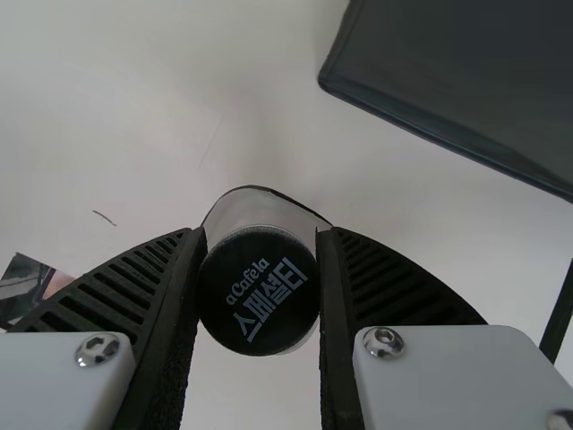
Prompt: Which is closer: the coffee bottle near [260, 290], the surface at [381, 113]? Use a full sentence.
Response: Checking the coffee bottle near [260, 290] against the surface at [381, 113], the one with less depth is the coffee bottle near [260, 290].

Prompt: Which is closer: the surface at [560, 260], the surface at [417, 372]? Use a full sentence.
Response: Checking the surface at [560, 260] against the surface at [417, 372], the one with less depth is the surface at [417, 372].

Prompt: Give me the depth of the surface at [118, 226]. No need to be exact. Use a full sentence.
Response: In camera coordinates, the surface at [118, 226] has a depth of 29 centimeters.

